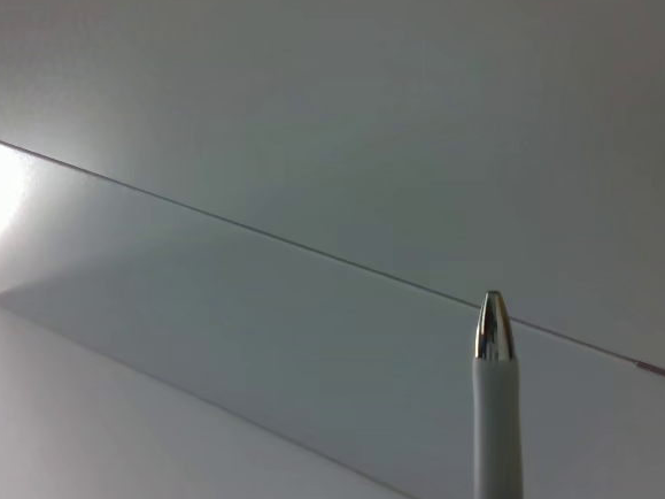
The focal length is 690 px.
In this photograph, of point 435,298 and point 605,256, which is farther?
point 435,298

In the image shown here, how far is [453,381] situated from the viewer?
62.8cm

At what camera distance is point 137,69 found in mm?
534

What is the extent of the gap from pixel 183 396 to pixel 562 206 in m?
0.675

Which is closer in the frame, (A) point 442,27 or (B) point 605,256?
(A) point 442,27

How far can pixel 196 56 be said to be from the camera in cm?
49.3

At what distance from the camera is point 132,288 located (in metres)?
0.813

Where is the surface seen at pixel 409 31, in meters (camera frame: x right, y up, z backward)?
(0.044, 0.125, -0.400)

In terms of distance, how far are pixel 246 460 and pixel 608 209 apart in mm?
623

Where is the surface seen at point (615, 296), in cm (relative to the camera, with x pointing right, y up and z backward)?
(18.7, -3.1, -46.5)

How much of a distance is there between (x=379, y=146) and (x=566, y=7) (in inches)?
6.11

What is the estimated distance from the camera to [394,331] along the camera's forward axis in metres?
0.617

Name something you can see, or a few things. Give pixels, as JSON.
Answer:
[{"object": "pen", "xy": [494, 404]}]

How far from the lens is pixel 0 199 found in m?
0.811

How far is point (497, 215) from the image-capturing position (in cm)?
46.4

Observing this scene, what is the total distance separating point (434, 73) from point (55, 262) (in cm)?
61.7

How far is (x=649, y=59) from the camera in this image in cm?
35.1

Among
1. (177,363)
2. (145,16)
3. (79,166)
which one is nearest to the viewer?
(145,16)
